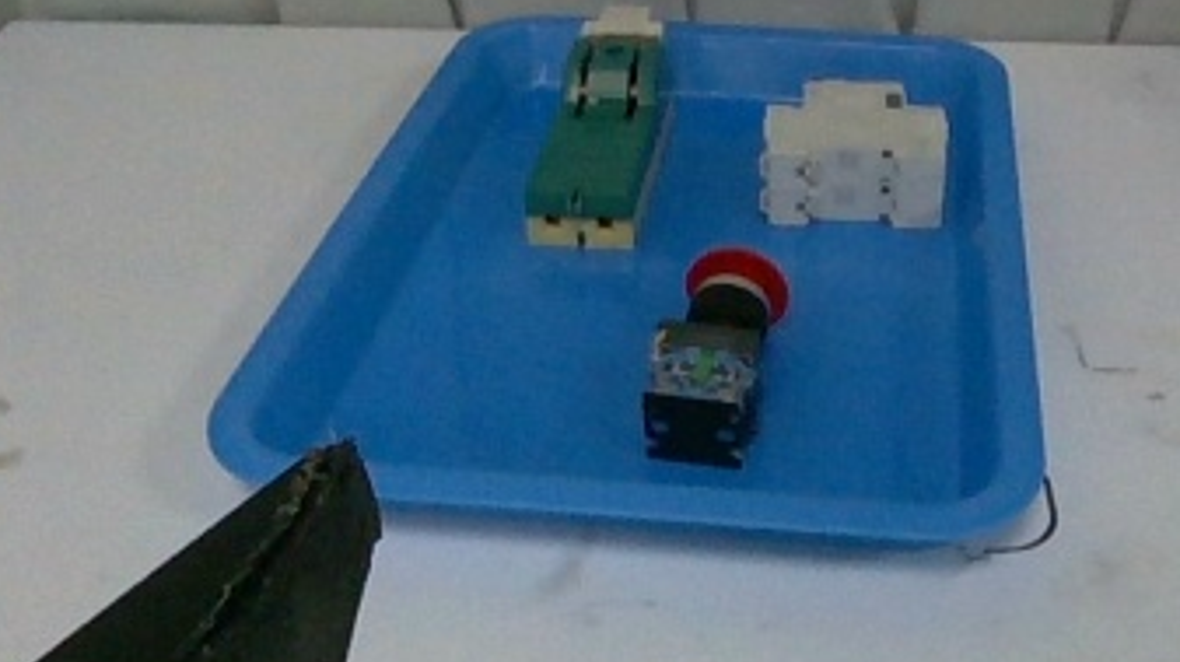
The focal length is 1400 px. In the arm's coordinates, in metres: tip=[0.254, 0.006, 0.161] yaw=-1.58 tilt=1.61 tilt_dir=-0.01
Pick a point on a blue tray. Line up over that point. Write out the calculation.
Blue tray: pixel (477, 355)
Where the gripper would land: below the picture
Error right in the picture ≈ -0.117 m
Error up in the picture ≈ 0.339 m
Picture right, in the arm's axes = (cos(yaw), sin(yaw)) = (cos(-1.58), sin(-1.58)) = (-0.009, -1.000)
Picture up, in the arm's axes = (-sin(yaw), cos(yaw)) = (1.000, -0.009)
Move = error right × picture right + error up × picture up = -0.117 × (-0.009, -1.000) + 0.339 × (1.000, -0.009) = (0.340, 0.114) m
Target = tip + move = (0.254, 0.006) + (0.340, 0.114) = (0.594, 0.120) m
Distance to move = √(0.340² + 0.114²) = 0.359 m
Already lined up (within 0.02 m)? 0.359 ≥ 0.02, so no
